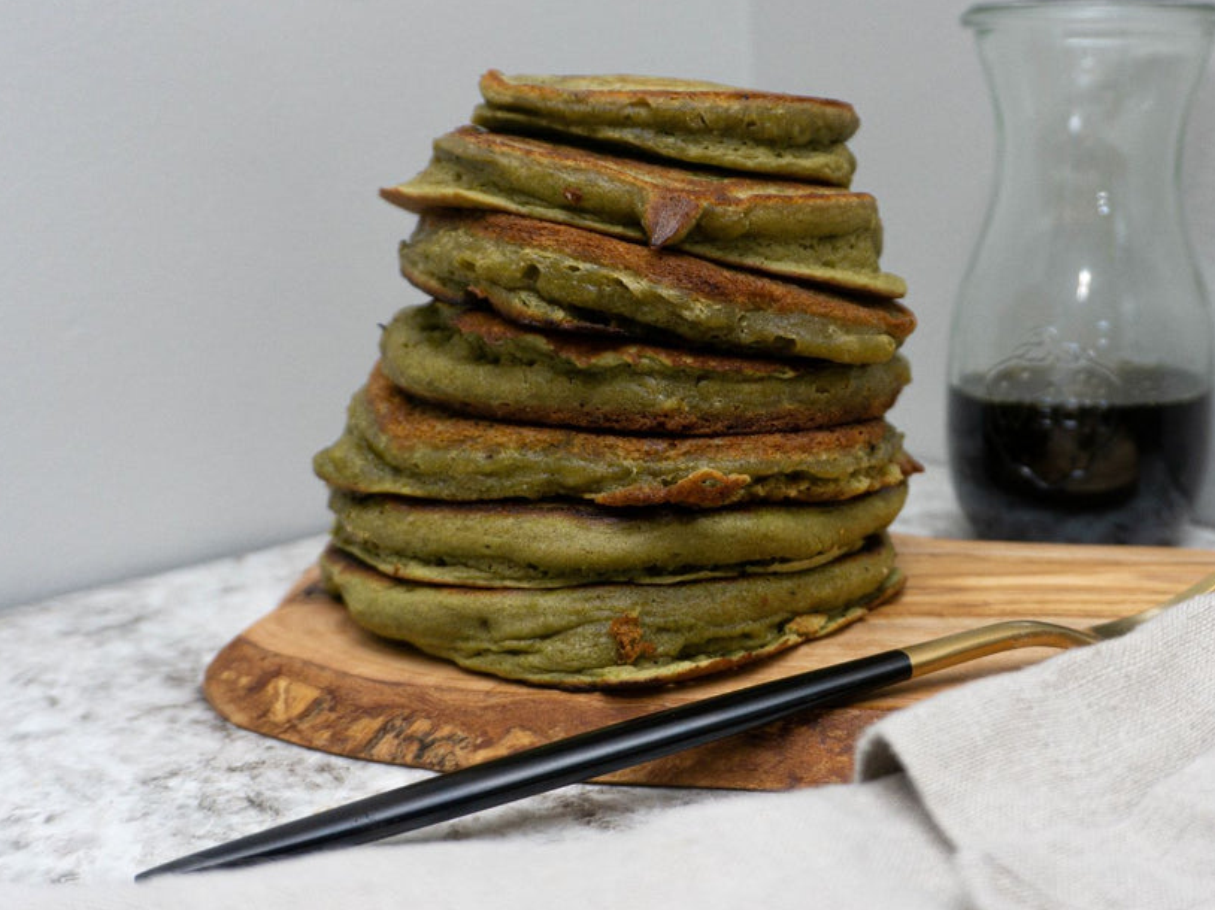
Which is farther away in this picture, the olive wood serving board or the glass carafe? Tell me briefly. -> Probably the glass carafe.
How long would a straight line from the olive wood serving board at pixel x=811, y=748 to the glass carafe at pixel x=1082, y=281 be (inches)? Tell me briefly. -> Somewhere around 6.9 inches.
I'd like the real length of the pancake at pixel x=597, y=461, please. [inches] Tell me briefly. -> Approximately 4.6 inches.
